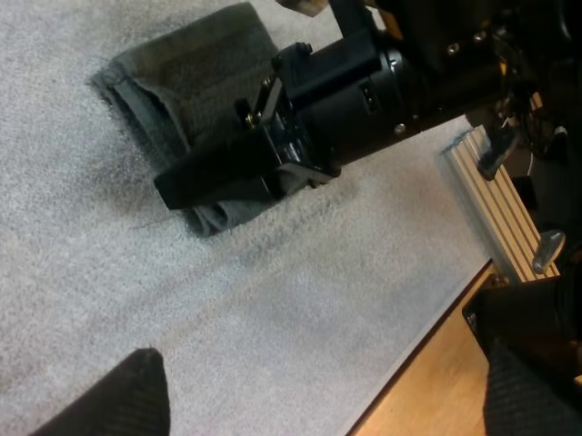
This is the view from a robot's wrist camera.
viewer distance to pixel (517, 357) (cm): 9
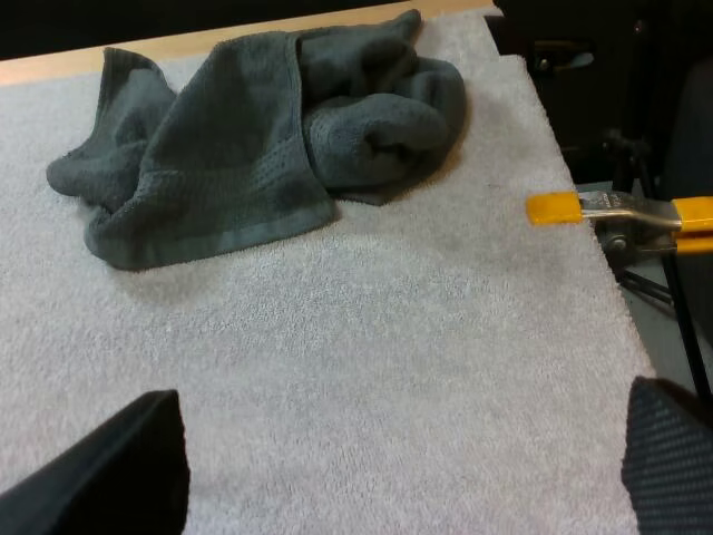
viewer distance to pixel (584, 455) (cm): 34
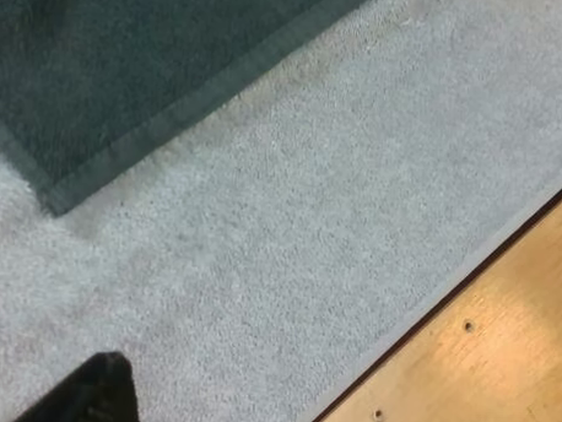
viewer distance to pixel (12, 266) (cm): 30
